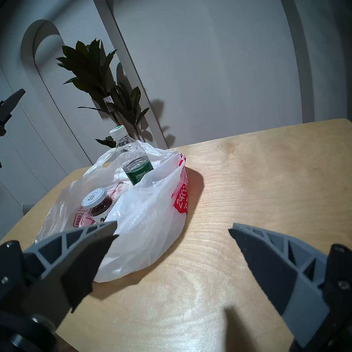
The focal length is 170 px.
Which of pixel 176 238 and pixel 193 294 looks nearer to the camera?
pixel 193 294

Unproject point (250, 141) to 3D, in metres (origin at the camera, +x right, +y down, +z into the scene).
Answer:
(0.209, -0.097, 0.475)

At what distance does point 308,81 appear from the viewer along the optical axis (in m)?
1.192

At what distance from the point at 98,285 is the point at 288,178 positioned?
0.396m

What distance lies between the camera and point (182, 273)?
244 millimetres

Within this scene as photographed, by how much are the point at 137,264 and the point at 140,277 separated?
23 mm

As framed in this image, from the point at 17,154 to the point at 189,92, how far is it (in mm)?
2594

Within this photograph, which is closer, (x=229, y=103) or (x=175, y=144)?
(x=229, y=103)

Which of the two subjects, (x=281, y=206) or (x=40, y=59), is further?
(x=40, y=59)

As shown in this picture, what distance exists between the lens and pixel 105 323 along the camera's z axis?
21.3cm

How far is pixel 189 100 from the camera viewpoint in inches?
62.87

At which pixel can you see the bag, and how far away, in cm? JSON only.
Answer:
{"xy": [145, 220], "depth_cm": 27.2}

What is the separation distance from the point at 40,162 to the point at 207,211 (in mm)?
3002

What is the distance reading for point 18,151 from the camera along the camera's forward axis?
2.190 metres

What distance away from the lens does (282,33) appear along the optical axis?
0.937m

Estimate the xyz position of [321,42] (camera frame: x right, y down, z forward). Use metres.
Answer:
(1.106, -1.012, 0.982)

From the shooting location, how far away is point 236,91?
1333mm

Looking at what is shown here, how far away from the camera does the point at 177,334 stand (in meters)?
0.178
